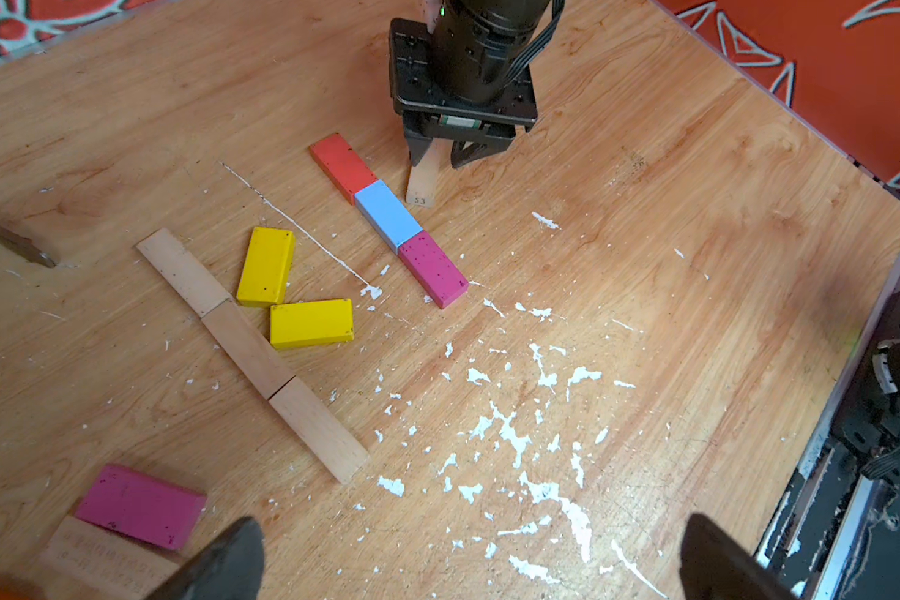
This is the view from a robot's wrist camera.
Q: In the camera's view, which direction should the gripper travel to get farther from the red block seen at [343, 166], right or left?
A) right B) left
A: A)
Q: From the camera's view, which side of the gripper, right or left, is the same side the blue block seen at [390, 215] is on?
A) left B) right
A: A)
